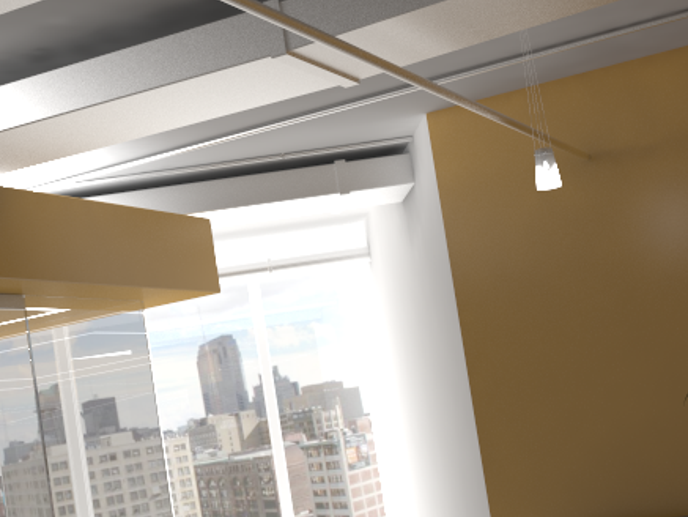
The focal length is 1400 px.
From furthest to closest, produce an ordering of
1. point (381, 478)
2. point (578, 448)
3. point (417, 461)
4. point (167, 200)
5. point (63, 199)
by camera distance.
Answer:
point (381, 478) → point (417, 461) → point (167, 200) → point (578, 448) → point (63, 199)

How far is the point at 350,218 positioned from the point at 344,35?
959 cm

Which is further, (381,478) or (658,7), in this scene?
(381,478)

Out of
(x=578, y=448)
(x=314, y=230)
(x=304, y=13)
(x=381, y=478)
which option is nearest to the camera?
(x=304, y=13)

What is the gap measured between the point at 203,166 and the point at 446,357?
2.89m

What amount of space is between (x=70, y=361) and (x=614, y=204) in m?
4.70

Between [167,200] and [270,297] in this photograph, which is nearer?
[167,200]

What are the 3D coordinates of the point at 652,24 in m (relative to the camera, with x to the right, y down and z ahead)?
(2.29, -1.73, 10.55)

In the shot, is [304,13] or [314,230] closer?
[304,13]

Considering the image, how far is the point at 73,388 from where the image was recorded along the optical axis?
11399 mm

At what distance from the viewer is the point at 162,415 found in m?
19.9

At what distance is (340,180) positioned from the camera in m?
13.5

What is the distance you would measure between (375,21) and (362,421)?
12.7 metres

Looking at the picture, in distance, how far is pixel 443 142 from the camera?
12.4 metres

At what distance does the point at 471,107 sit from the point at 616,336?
329cm

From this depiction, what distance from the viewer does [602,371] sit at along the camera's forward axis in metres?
11.7

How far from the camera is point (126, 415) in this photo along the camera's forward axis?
1202cm

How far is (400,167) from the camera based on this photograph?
44.5 ft

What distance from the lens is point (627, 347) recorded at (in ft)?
38.1

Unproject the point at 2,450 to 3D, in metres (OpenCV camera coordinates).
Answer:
(-2.59, 1.45, 10.45)

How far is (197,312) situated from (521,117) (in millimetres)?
9035

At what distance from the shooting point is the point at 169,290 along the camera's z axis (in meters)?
12.2

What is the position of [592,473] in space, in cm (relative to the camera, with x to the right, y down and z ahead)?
(208, 180, 1166)
